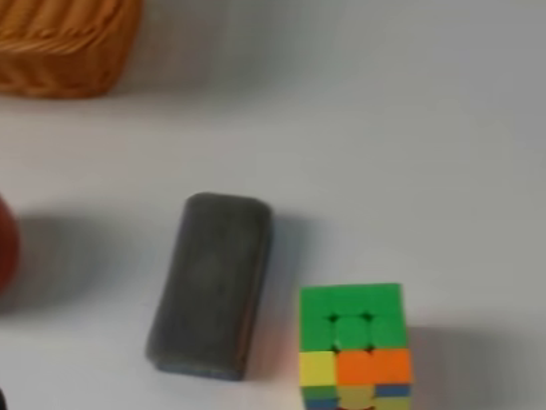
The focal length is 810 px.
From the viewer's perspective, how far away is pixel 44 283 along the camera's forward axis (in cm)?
49.6

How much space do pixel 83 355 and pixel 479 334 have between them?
22.6cm

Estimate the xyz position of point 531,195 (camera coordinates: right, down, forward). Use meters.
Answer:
(0.162, -0.006, 0.506)

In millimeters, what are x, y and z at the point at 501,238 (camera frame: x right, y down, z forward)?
(139, 20, 491)

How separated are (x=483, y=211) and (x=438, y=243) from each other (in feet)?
0.12

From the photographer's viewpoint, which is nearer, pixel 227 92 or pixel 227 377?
pixel 227 377

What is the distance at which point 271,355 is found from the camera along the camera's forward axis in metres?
0.46

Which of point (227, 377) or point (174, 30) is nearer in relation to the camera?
point (227, 377)

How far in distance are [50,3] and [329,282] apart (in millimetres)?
326

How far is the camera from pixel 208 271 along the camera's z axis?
46.1 cm

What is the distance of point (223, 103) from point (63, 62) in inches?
4.22

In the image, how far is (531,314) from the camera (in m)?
0.47

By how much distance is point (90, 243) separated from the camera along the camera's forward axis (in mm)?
508

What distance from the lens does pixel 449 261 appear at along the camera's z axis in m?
0.48

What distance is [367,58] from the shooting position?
22.53 inches

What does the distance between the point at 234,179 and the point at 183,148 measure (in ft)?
0.14

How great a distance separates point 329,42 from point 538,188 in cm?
18.2

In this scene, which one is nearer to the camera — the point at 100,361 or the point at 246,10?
the point at 100,361

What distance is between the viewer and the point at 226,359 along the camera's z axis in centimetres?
43.3

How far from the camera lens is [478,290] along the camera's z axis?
18.67 inches

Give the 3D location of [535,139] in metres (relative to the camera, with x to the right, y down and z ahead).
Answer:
(0.172, -0.043, 0.527)
